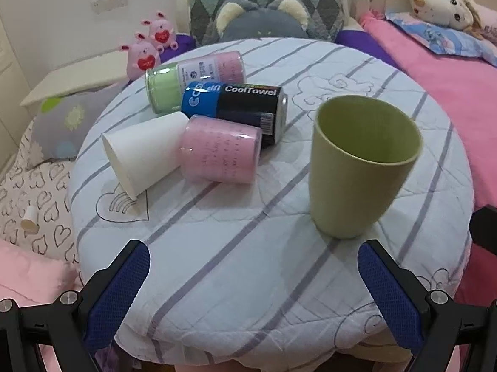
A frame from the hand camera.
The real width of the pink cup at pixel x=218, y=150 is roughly 6.9 centimetres.
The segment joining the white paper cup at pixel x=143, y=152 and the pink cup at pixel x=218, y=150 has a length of 7.0 centimetres.
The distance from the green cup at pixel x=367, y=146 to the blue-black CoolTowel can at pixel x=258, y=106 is 11.5 centimetres.
